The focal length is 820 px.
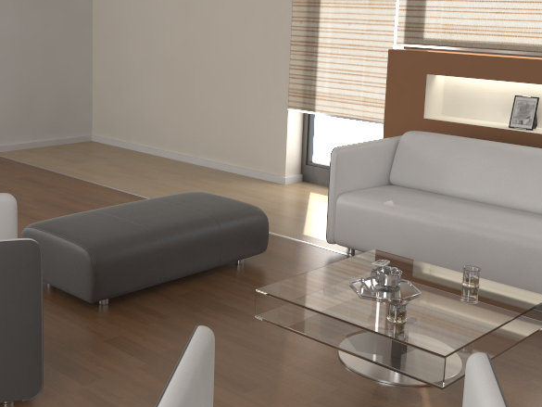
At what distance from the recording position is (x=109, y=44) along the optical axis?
8.27 metres

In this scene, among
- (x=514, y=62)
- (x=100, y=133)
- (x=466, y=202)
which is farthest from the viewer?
(x=100, y=133)

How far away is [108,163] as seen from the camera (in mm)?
7537

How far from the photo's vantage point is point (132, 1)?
794 cm

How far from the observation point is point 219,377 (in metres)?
3.41

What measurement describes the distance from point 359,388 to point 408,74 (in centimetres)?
312

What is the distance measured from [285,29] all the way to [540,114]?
2176mm

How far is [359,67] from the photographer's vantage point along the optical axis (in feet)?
20.7

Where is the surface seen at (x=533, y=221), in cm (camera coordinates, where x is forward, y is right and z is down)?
(464, 143, 9)

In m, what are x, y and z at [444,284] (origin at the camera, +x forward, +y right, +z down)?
(3.77, 0.77, 0.35)

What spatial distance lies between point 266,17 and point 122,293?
349 cm

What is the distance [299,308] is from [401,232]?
151 centimetres

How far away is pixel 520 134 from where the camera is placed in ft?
18.0

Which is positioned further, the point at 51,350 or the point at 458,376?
the point at 51,350

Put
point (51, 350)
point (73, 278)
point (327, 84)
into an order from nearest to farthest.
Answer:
point (51, 350)
point (73, 278)
point (327, 84)

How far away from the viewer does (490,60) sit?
5527 millimetres

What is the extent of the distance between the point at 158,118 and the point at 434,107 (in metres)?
2.99

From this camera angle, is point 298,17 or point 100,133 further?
point 100,133

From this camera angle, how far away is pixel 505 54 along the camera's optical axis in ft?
19.0

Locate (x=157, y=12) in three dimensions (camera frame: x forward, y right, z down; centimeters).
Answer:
(773, -109, -183)

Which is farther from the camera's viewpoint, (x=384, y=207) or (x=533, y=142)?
(x=533, y=142)

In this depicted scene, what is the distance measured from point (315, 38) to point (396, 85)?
34.6 inches

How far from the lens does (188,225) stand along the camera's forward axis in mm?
4394
